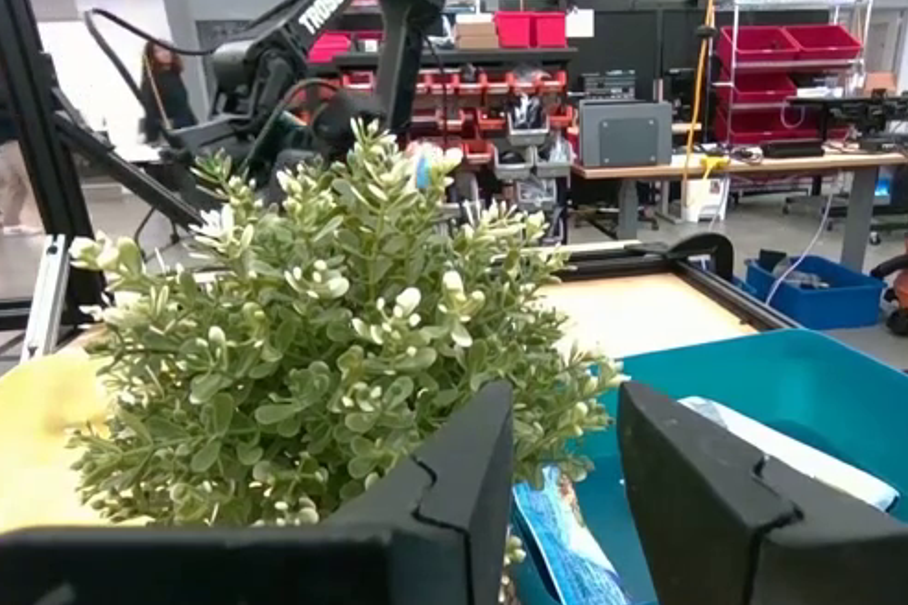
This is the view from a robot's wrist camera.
1. What's the forward offset of the bushy green plant from the fingertips along the tool axis? Use cm.
~5.6 centimeters
2. If the gripper were to line up with the bushy green plant, would it shift left or right?
left
